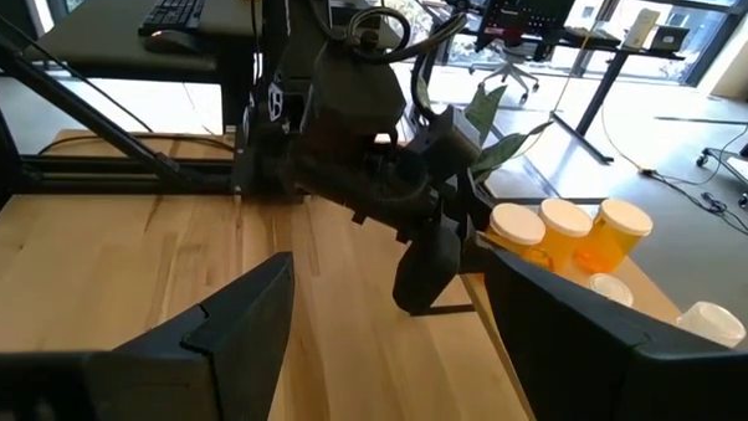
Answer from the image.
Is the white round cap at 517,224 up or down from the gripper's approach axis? down
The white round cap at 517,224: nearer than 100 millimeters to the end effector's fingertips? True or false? false
